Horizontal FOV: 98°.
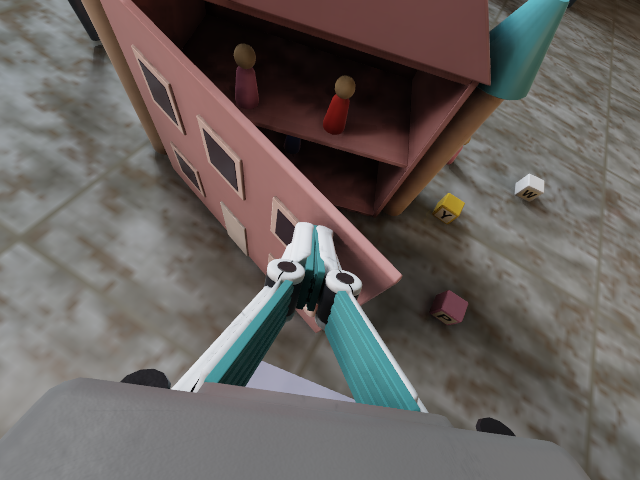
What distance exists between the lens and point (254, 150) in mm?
196

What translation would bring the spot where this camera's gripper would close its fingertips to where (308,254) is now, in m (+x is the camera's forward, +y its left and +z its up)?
(-0.032, 0.000, 0.000)

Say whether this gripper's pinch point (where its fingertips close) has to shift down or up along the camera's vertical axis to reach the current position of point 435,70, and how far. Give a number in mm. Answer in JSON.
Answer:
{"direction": "up", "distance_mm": 167}

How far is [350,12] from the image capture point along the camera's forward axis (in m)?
0.229

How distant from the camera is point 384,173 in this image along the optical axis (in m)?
0.491

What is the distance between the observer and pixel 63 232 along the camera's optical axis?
0.391 m

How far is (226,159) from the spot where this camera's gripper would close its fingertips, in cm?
12.5

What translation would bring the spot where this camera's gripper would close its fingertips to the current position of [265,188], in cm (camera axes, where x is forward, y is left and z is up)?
(4.9, 3.8, 4.8)

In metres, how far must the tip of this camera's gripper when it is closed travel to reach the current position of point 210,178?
0.212

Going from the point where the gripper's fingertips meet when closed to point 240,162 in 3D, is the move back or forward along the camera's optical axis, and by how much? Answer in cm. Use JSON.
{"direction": "forward", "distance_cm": 5.1}

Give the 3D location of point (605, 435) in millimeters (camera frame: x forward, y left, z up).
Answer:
(420, -432, -296)

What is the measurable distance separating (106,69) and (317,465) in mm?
726

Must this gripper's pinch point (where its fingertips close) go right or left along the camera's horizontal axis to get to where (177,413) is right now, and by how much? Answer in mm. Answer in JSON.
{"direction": "left", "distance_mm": 16}

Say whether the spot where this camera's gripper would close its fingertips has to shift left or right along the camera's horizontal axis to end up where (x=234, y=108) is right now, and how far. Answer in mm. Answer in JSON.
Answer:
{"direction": "left", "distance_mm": 54}

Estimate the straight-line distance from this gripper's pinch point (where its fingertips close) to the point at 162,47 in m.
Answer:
0.193

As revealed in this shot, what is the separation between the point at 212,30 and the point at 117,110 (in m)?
0.228

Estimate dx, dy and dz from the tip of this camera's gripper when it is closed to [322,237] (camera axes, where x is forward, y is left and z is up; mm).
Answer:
(-9, -7, 8)

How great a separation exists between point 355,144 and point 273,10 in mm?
178

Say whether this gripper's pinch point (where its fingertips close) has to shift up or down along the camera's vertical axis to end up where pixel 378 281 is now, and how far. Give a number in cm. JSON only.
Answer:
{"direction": "down", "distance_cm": 1.9}

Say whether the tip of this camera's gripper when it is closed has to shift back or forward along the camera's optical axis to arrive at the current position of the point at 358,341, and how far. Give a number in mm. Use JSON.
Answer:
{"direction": "back", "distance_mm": 73}
